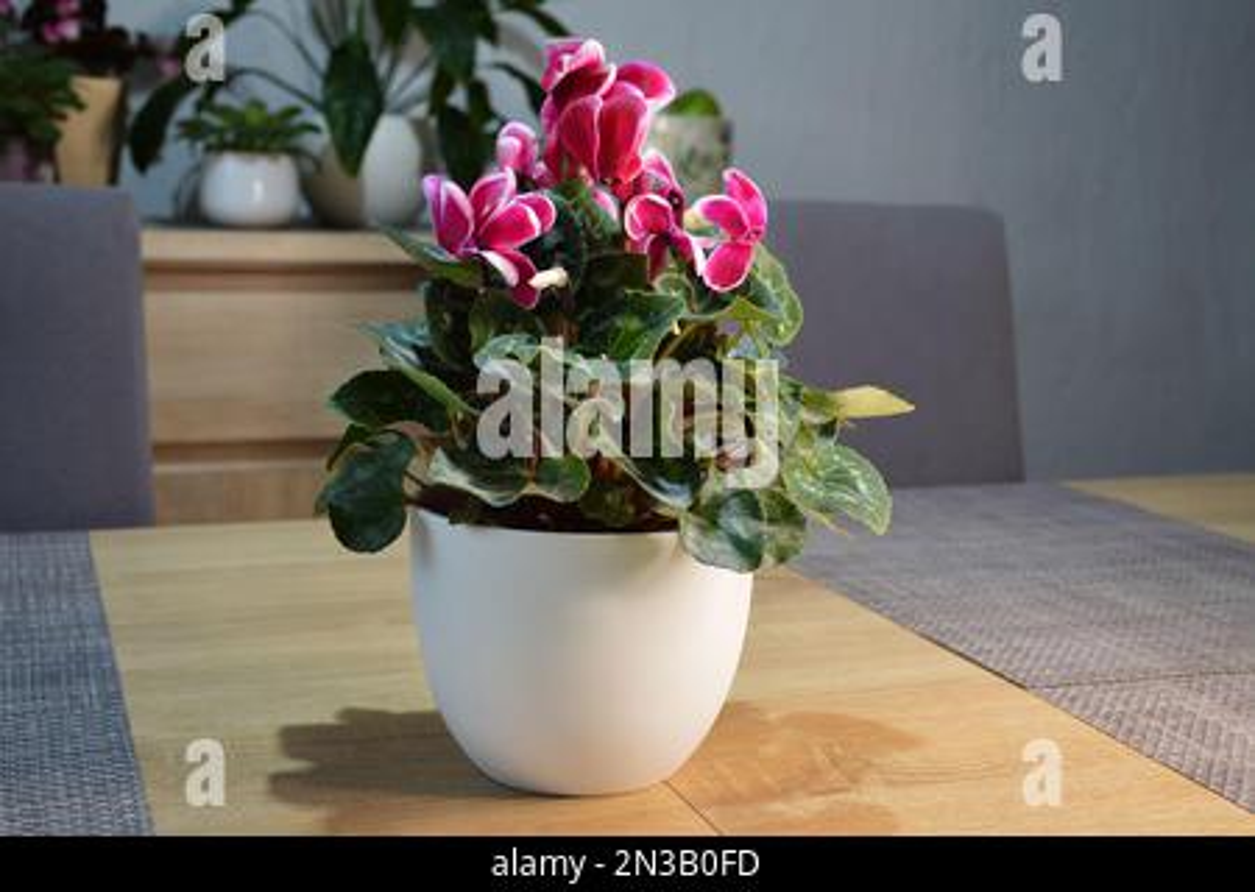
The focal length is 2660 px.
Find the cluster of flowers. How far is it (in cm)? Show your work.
Position in the image: (612, 171)
Endpoints: (428, 177), (765, 202)
Apparent size = sqrt((765 - 428)^2 + (202 - 177)^2) = 338 px
Physical size: about 13.9 cm
Depth = focal length * physical size / apparent size = 2660 * 13.9 / 338 = 109.4 cm
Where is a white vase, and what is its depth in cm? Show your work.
Position in the image: (575, 650)
Endpoints: (416, 614), (729, 687)
Apparent size = sqrt((729 - 416)^2 + (687 - 614)^2) = 321 px
Physical size: about 13.2 cm
Depth = focal length * physical size / apparent size = 2660 * 13.2 / 321 = 109.4 cm
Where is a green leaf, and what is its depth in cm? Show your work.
Position in the image: (508, 478)
Endpoints: (428, 472), (587, 483)
Apparent size = sqrt((587 - 428)^2 + (483 - 472)^2) = 159 px
Physical size: about 6.4 cm
Depth = focal length * physical size / apparent size = 2660 * 6.4 / 159 = 107.1 cm
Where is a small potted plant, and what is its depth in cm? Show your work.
Position in the image: (595, 441)
Endpoints: (578, 793), (601, 51)
Apparent size = sqrt((601 - 578)^2 + (793 - 51)^2) = 742 px
Physical size: about 30.5 cm
Depth = focal length * physical size / apparent size = 2660 * 30.5 / 742 = 109.3 cm
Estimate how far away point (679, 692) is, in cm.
110.9
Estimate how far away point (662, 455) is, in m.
1.074
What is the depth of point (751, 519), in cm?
108.4
